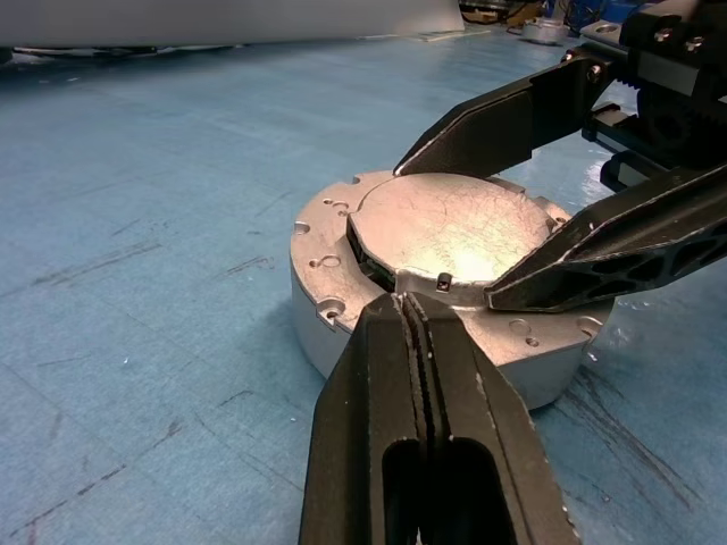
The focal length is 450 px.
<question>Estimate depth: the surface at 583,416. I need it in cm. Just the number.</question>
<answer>12.8</answer>
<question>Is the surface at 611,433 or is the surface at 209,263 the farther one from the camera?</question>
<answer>surface at 209,263</answer>
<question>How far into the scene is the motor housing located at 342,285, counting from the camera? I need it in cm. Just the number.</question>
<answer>11.8</answer>
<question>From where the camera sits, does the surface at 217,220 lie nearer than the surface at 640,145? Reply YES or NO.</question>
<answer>NO</answer>
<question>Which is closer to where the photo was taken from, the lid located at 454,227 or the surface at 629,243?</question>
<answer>surface at 629,243</answer>
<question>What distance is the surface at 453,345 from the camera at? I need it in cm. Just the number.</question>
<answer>7.5</answer>
